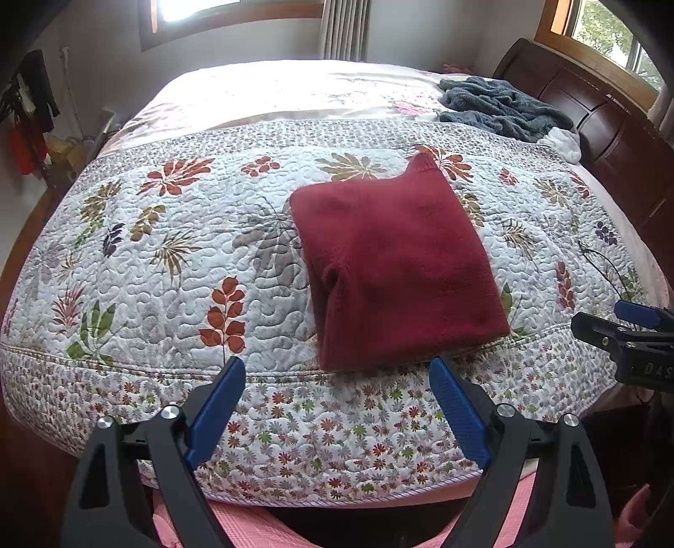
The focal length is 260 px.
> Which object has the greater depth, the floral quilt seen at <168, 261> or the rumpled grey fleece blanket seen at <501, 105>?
Checking the floral quilt seen at <168, 261> against the rumpled grey fleece blanket seen at <501, 105>, the farther from the camera turns out to be the rumpled grey fleece blanket.
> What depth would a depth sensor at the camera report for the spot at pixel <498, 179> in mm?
The distance between the lens and the spot at pixel <498, 179> is 499 mm.
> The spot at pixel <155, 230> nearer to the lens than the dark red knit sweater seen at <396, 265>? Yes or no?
no
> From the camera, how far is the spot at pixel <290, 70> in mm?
The picture puts the spot at pixel <290, 70> at a depth of 890 mm.
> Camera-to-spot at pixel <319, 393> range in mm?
As far as I can tell, the spot at pixel <319, 393> is 266 mm from the camera.
